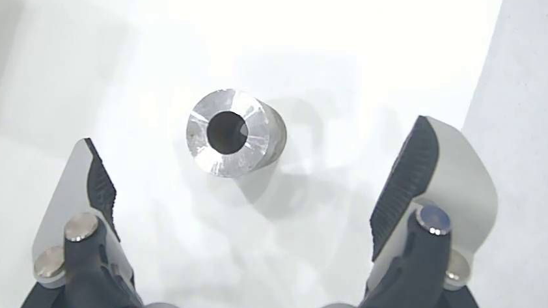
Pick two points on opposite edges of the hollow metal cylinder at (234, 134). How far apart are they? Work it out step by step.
True size ≈ 3.6 cm
Endpoints: (215, 175), (253, 97)
Apparent size = √((253 − 215)² + (175 − 97)²) = 87 px
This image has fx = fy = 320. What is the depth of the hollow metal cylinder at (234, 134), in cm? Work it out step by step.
Distance = focal length × true size ÷ apparent size = 320 × 3.6 ÷ 87 = 13.2 cm
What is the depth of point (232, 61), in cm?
18.4
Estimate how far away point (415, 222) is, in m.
0.07
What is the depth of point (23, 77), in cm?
22.2
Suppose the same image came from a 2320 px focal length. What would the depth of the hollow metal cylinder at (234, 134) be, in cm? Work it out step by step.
Distance = focal length × true size ÷ apparent size = 2320 × 3.6 ÷ 87 = 96.0 cm
